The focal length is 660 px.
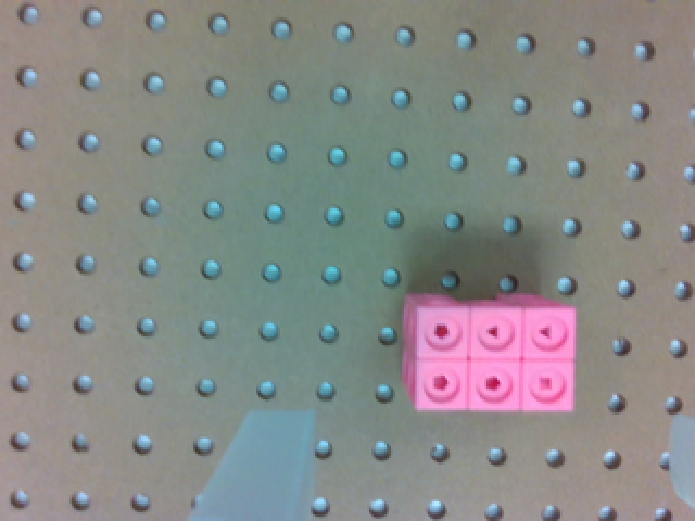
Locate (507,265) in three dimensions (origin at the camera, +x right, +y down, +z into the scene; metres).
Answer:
(0.067, 0.003, 0.284)

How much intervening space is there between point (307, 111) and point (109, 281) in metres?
0.108

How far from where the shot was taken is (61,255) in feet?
0.906

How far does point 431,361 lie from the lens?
245 mm

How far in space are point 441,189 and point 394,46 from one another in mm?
62

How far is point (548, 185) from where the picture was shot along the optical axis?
282 mm

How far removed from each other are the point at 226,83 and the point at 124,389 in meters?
0.134

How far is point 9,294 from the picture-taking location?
0.276 m

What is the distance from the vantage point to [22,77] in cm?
27.2

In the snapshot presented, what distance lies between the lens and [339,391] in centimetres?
28.4

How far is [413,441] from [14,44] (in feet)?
0.762

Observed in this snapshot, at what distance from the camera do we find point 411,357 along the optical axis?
26.0 centimetres

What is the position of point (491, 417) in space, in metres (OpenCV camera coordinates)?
(0.062, 0.068, 0.288)

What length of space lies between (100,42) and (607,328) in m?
0.242

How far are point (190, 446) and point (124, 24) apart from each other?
176 millimetres

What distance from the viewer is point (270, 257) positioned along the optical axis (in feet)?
0.916

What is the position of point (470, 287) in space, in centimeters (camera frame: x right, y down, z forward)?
(5.2, 1.2, 28.4)

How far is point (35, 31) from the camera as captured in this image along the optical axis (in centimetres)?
27.0
